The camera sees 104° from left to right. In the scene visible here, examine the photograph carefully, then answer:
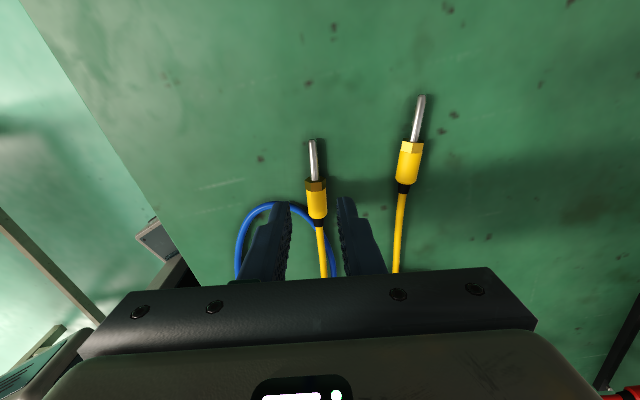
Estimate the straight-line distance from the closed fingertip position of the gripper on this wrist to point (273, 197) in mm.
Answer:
52

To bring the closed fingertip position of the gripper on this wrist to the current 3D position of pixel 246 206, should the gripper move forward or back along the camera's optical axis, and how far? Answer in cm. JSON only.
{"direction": "forward", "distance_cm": 4.2}

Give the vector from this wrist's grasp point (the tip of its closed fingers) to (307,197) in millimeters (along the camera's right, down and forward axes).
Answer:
(-6, -10, 27)

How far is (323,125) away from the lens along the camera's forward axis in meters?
0.176

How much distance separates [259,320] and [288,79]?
0.147m

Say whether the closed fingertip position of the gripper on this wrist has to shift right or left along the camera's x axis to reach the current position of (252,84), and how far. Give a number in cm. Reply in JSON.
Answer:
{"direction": "left", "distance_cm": 4.0}

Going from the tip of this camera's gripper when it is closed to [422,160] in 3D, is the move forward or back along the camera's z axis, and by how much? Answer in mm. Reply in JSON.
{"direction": "forward", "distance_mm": 25}

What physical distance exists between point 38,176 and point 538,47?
1.576m

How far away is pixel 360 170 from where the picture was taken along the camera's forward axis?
0.192 metres

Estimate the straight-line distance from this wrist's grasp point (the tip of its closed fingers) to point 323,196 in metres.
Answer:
0.027

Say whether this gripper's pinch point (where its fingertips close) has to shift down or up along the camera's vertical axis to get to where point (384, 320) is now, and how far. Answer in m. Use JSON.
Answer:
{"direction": "down", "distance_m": 0.021}

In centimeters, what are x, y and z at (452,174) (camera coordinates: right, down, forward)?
(10.3, -2.0, 19.5)

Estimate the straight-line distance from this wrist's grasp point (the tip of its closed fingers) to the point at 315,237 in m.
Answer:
0.062

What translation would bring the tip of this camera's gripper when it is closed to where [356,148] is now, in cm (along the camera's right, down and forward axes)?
(3.1, -4.6, 2.0)

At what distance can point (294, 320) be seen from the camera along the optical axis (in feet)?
0.206

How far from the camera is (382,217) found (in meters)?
0.212

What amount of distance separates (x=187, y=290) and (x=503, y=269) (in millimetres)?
277

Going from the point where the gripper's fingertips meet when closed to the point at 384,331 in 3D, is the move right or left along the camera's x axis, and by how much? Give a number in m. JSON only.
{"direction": "right", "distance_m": 0.019}

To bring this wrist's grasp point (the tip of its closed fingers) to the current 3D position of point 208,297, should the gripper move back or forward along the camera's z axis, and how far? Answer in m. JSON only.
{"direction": "back", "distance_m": 0.092}

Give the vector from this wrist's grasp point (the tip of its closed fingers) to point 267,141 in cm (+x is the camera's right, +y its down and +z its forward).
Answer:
(-3.4, -5.0, 1.7)
